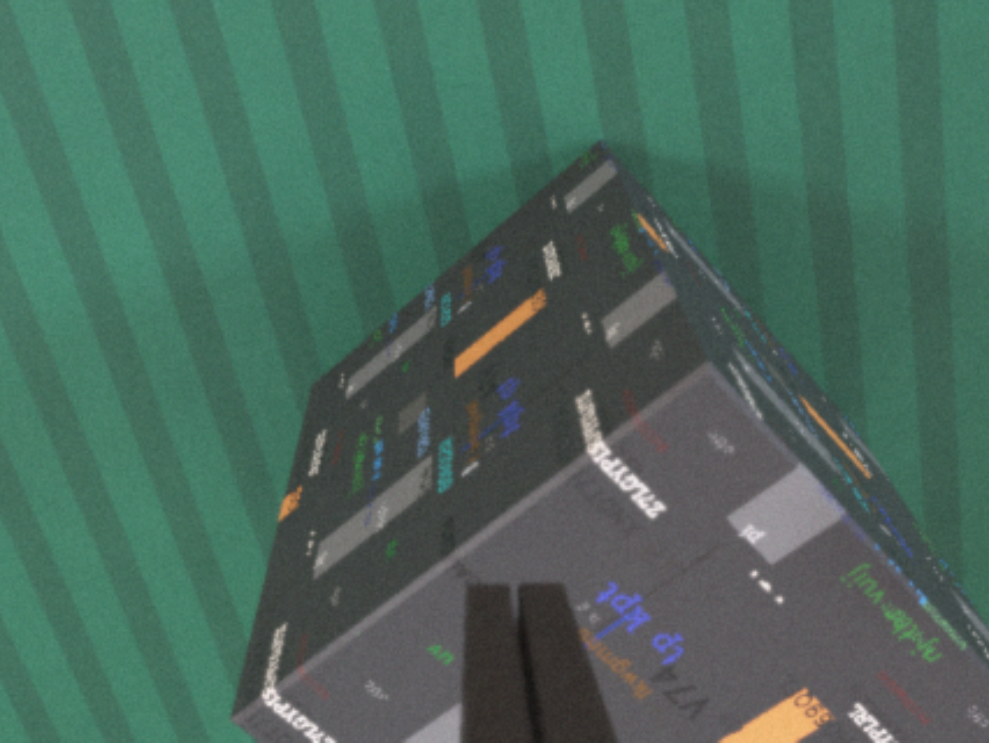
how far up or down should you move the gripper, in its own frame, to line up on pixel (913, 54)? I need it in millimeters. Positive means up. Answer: +23
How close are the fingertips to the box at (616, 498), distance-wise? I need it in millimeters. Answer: 36
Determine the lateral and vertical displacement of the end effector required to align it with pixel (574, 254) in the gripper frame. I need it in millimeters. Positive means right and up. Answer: [+17, +0]
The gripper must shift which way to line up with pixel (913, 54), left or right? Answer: right
